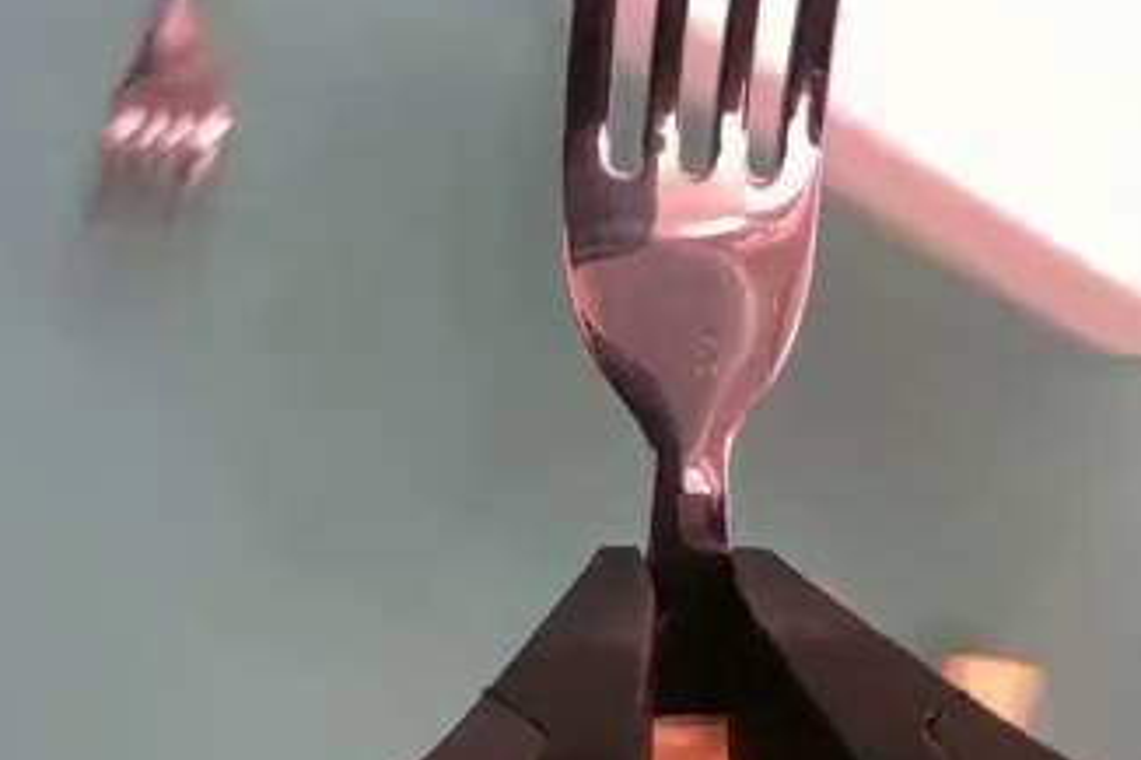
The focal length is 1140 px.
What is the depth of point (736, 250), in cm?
10.3
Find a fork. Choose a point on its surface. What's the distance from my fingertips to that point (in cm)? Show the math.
Where the fingertips would meet: pixel (711, 609), depth ≈ 10.9 cm
Fork: pixel (687, 243), depth ≈ 10.3 cm
Forward = object depth - fingertip depth = 10.3 - 10.9 = -0.6 cm
Right of the fingertips ≈ -0.3 cm
Down from the fingertips ≈ -3.4 cm
Straight-line distance = √(forward² + right² + down²) = √((-0.6)² + (-0.3)² + (-3.4)²) = 3.5 cm
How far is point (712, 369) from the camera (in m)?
0.103
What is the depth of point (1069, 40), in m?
0.284
